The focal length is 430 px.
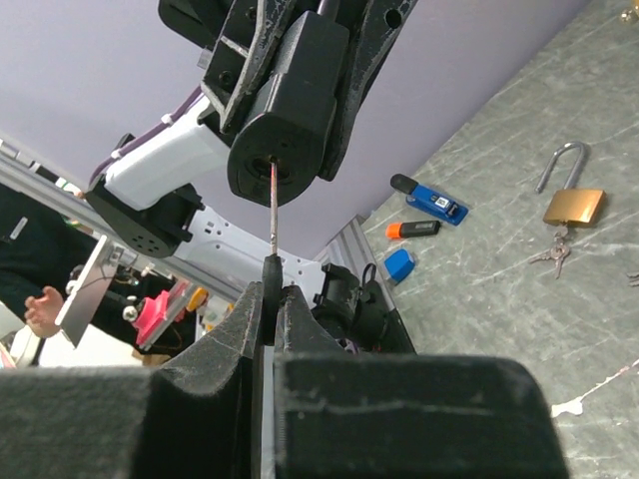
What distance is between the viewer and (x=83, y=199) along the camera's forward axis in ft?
2.732

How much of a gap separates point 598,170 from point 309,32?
1.750ft

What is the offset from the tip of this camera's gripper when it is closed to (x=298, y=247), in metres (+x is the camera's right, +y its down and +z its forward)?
(-0.034, 0.000, 0.790)

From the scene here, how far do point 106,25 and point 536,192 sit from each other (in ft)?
2.324

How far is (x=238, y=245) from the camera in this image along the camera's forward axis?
0.542 meters

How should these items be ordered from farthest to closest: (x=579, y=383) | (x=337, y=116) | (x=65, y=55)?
(x=65, y=55), (x=579, y=383), (x=337, y=116)

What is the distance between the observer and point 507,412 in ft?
0.104

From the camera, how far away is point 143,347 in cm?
150.8

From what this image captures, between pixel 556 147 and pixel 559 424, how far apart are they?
0.372m

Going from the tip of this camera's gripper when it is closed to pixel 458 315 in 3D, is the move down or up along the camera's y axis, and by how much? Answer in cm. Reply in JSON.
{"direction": "down", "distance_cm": 8.4}

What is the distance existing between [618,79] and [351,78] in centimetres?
60.7

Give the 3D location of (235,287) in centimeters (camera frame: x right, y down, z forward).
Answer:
(-18.5, 10.5, 93.6)

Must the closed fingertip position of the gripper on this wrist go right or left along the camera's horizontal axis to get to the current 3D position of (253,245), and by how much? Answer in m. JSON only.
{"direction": "left", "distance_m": 0.071}

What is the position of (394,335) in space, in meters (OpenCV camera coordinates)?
(0.110, 0.142, 0.647)

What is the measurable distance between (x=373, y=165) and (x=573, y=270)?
43.2cm

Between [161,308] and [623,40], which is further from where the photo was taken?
[161,308]

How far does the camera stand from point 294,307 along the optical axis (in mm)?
113

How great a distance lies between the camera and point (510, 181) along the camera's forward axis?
2.124 feet

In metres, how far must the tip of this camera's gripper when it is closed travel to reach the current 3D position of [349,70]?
0.084

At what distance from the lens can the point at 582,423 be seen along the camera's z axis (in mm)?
419

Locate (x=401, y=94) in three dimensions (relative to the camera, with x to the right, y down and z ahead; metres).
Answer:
(0.146, -0.260, 0.782)

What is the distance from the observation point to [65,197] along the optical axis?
2.508ft

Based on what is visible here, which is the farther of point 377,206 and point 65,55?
point 377,206

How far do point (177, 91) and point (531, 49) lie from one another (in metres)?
0.627

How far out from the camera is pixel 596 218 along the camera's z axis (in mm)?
518

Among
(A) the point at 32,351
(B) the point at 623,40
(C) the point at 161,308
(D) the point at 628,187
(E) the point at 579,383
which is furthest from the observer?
(A) the point at 32,351

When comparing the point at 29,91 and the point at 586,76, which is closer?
the point at 586,76
